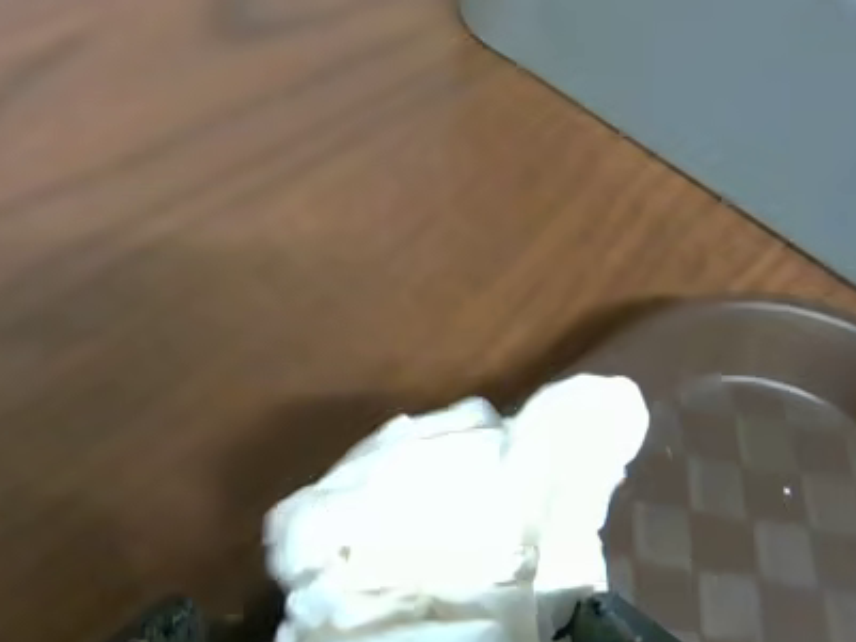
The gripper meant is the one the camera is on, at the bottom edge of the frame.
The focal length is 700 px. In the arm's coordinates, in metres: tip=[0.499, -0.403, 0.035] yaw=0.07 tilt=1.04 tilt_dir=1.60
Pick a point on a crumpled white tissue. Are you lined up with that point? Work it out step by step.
Crumpled white tissue: at (432, 557)
Spot straight below the gripper: (378, 630)
Error right in the picture ≈ 0.008 m
Error up in the picture ≈ 0.008 m
Picture right, in the arm's axes = (cos(yaw), sin(yaw)) = (cos(0.07), sin(0.07)) = (0.998, 0.070)
Picture up, in the arm's axes = (-sin(yaw), cos(yaw)) = (-0.070, 0.998)
Move = error right · picture right + error up · picture up = 0.008 · (0.998, 0.070) + 0.008 · (-0.070, 0.998) = (0.007, 0.009) m
Target = tip + move = (0.499, -0.403) + (0.007, 0.009) = (0.506, -0.394) m
Length of the move = √(0.007² + 0.009²) = 0.011 m
Lined up (within 0.02 m)? 0.011 < 0.02, so yes
